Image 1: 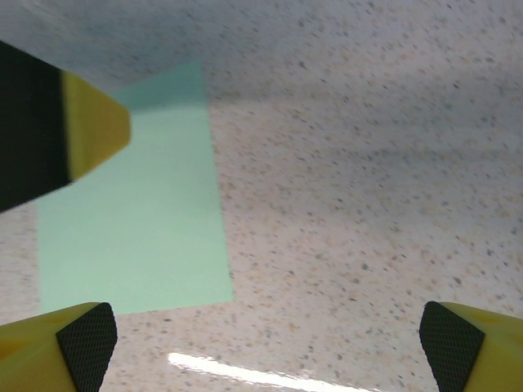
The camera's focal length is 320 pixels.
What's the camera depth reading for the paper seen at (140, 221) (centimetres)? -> 25.6 cm
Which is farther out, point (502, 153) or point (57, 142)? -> Point (502, 153)
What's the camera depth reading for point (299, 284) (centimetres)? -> 20.9 cm
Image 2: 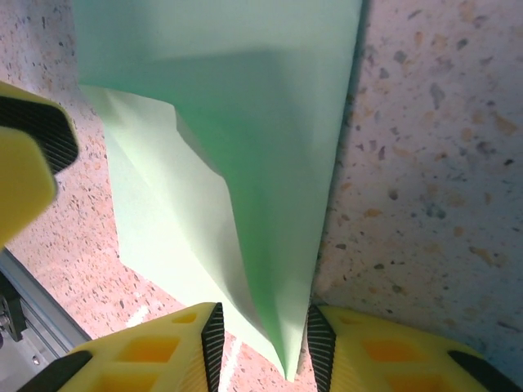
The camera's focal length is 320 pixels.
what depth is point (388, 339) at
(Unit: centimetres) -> 6.9 cm
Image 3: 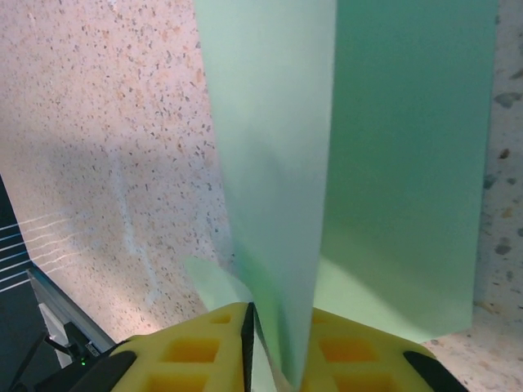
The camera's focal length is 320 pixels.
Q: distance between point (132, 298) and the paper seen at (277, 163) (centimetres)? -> 20.6 cm
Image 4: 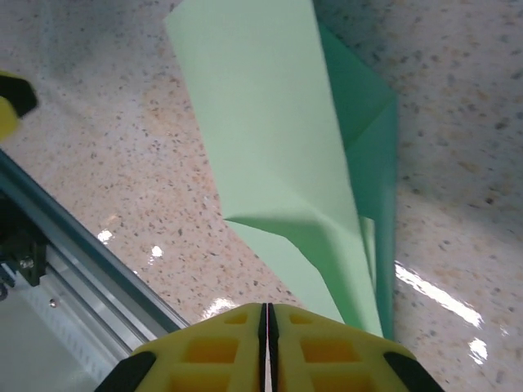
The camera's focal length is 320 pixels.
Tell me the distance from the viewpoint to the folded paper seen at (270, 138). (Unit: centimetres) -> 14.2 cm
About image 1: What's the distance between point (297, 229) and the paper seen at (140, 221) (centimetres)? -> 12.9 cm
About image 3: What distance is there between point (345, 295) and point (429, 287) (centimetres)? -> 2.6 cm
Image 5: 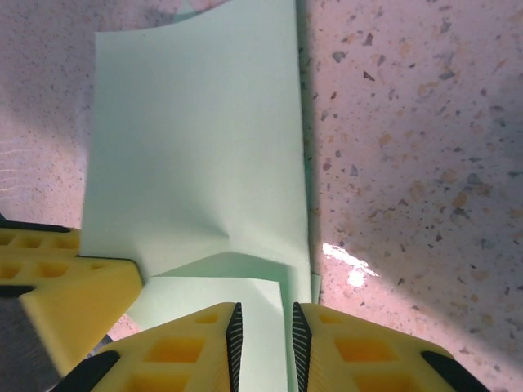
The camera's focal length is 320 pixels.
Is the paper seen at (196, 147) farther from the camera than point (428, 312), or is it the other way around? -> The paper seen at (196, 147)
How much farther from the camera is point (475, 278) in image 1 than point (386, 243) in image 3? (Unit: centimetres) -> 8.7 cm
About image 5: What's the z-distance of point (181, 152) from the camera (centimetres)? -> 14.0 cm
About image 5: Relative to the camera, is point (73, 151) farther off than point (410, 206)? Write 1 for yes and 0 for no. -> 1
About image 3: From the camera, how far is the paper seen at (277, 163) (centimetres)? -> 10.9 cm
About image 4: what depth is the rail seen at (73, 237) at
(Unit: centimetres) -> 29.2 cm
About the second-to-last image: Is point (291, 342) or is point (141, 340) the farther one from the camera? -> Point (141, 340)
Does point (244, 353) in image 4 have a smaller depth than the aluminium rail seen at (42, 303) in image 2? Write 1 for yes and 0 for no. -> 1
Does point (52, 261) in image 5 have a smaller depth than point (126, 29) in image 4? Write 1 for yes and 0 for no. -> 1
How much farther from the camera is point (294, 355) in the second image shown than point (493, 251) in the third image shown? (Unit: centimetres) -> 2.4 cm
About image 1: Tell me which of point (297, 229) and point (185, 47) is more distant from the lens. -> Point (185, 47)
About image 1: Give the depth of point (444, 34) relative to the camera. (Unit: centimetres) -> 19.6 cm
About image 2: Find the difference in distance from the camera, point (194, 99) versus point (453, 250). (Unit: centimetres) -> 2.5 cm
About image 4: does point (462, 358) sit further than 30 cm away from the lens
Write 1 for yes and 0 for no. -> 0
